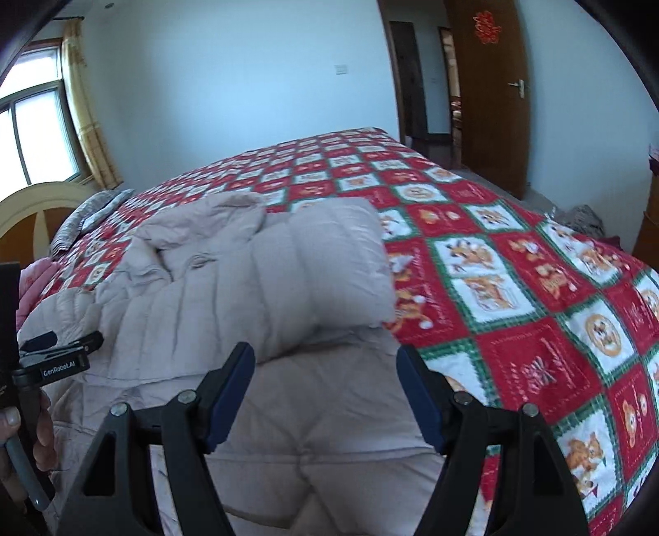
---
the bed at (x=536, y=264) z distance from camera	0.214 m.
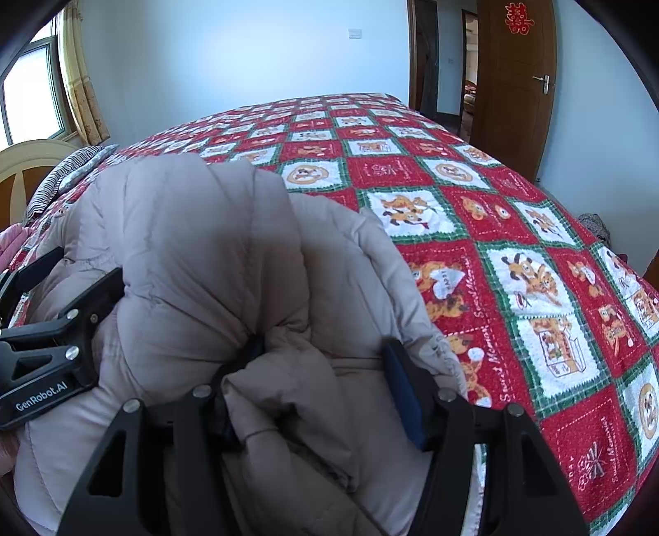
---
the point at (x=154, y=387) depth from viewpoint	0.073 m.
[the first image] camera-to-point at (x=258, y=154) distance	1.005 m.
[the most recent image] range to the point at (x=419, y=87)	2.445 m.
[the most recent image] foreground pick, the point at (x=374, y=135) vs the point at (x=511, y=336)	The point at (x=511, y=336).
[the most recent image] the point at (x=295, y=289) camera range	0.107 m.
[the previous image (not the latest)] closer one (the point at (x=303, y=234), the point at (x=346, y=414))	The point at (x=346, y=414).
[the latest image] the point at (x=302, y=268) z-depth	0.111 m.
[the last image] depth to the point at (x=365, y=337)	0.110 m.
